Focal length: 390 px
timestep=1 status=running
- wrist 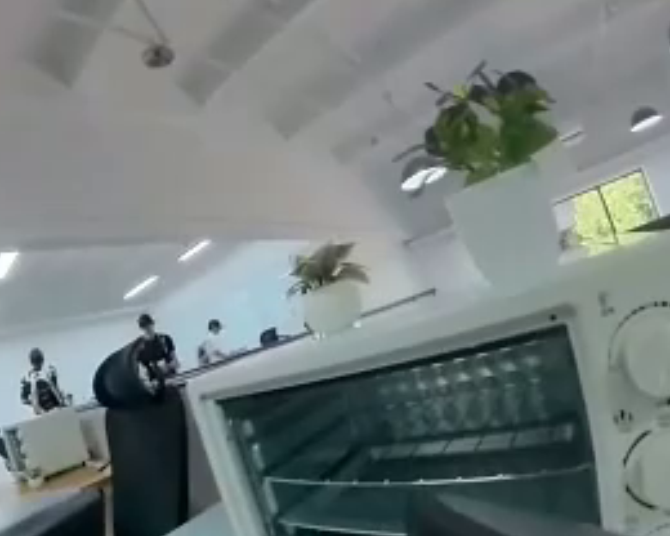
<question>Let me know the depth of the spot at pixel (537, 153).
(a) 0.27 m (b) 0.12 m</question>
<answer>(a) 0.27 m</answer>
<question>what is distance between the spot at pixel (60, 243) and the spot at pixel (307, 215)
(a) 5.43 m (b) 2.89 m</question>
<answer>(b) 2.89 m</answer>
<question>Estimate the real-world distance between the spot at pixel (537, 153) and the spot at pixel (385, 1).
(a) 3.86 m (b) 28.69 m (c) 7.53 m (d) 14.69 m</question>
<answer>(a) 3.86 m</answer>
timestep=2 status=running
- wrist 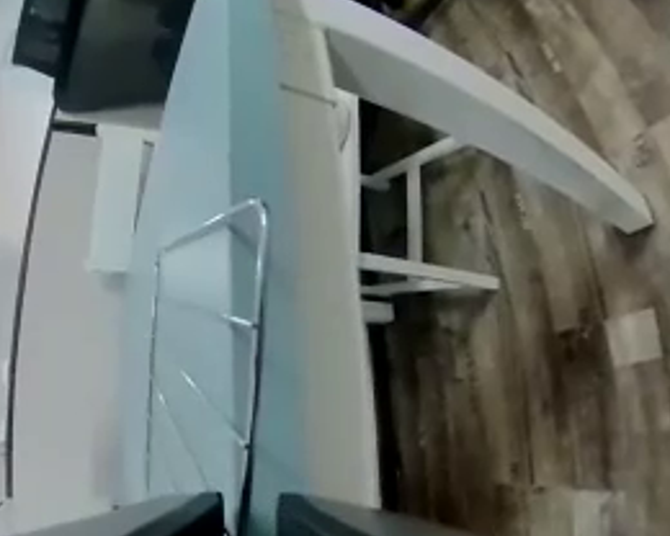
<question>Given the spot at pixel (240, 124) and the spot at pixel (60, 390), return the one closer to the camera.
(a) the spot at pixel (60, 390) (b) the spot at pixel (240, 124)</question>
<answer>(b) the spot at pixel (240, 124)</answer>
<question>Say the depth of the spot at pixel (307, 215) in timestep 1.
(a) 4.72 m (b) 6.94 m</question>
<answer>(a) 4.72 m</answer>
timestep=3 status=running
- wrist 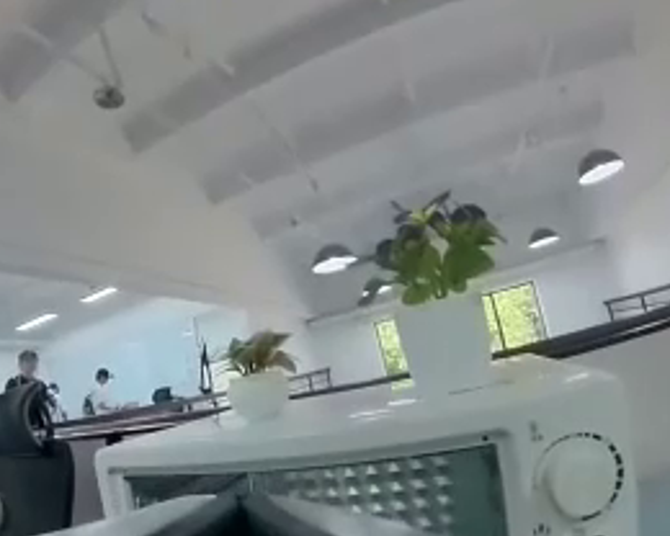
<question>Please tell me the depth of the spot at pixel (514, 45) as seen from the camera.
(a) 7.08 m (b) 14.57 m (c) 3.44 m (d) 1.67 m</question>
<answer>(c) 3.44 m</answer>
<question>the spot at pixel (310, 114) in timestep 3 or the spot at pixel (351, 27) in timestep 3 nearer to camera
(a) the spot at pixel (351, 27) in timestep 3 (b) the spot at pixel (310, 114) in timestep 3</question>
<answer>(a) the spot at pixel (351, 27) in timestep 3</answer>
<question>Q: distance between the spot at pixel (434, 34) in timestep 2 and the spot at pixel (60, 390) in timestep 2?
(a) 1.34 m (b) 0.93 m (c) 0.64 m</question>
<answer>(a) 1.34 m</answer>
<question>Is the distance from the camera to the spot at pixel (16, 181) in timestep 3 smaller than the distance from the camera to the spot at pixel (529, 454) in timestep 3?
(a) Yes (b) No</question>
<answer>(b) No</answer>
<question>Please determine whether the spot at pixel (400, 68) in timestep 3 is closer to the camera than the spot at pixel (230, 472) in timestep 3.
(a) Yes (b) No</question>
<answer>(b) No</answer>
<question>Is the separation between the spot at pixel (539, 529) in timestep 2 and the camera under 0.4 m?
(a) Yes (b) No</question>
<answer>(b) No</answer>
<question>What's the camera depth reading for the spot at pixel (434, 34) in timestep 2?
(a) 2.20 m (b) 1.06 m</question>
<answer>(b) 1.06 m</answer>
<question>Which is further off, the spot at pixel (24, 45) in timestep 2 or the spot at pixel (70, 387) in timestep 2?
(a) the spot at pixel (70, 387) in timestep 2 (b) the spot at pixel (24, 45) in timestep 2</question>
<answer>(b) the spot at pixel (24, 45) in timestep 2</answer>
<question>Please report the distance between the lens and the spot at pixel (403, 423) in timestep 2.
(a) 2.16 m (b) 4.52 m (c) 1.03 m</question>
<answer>(c) 1.03 m</answer>
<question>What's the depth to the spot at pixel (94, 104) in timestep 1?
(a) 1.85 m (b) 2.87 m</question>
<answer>(b) 2.87 m</answer>
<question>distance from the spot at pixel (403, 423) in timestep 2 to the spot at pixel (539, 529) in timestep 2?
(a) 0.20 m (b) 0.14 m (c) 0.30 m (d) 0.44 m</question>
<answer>(d) 0.44 m</answer>
